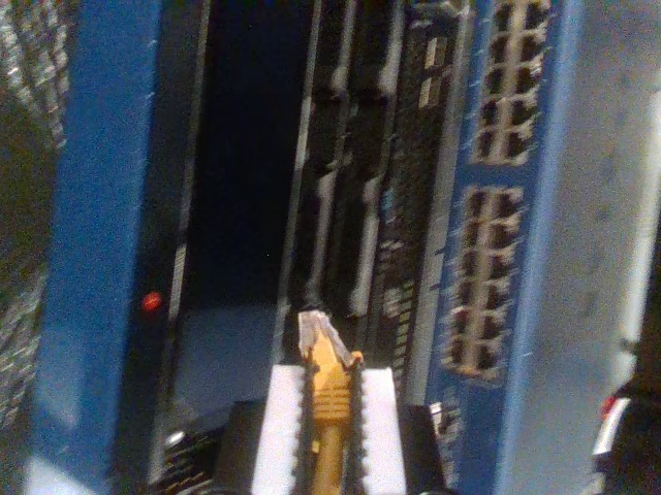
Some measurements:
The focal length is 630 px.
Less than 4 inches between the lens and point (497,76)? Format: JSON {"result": false}
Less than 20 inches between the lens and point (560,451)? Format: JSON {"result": true}
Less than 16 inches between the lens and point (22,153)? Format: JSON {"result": true}
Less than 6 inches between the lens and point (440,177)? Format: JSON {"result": false}
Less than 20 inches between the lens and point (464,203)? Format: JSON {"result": true}
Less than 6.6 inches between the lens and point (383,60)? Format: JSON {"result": false}
